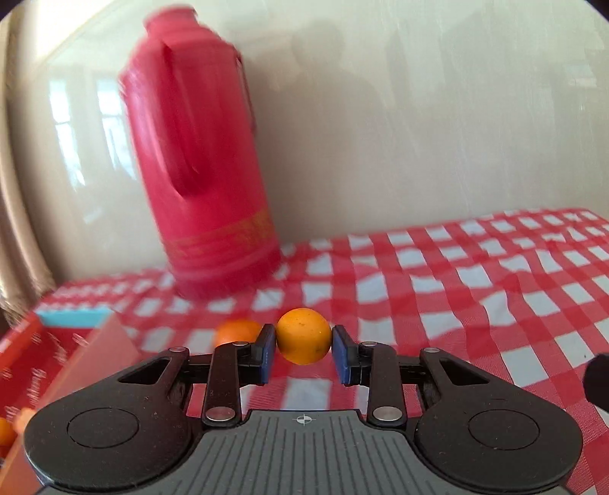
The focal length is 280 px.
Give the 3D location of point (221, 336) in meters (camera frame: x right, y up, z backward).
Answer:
(-0.062, -0.055, -0.203)

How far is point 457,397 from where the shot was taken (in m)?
0.062

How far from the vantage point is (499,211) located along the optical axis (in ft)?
1.259

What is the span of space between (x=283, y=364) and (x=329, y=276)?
0.424ft

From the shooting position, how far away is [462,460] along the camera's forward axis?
4.0cm

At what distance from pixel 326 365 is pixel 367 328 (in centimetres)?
4.8

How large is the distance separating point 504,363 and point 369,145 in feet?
1.056

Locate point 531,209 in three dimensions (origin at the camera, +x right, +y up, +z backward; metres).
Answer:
(0.392, 0.092, -0.372)

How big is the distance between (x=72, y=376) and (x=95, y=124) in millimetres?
461

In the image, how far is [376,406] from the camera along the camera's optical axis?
0.065 m

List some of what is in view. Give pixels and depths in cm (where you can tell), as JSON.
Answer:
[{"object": "orange", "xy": [303, 335], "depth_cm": 13.7}, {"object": "red-checked tablecloth", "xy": [475, 289], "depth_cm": 23.1}, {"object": "red box", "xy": [41, 354]}, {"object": "red thermos", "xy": [198, 160], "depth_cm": 24.8}]

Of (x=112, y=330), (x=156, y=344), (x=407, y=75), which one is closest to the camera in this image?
(x=112, y=330)

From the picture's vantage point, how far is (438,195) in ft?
1.273

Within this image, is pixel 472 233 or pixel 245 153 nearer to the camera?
pixel 245 153

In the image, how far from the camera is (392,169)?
1.247 ft

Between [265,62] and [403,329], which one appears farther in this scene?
[265,62]

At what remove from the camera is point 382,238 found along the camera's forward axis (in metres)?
0.374

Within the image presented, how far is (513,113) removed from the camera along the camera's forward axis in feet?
1.026
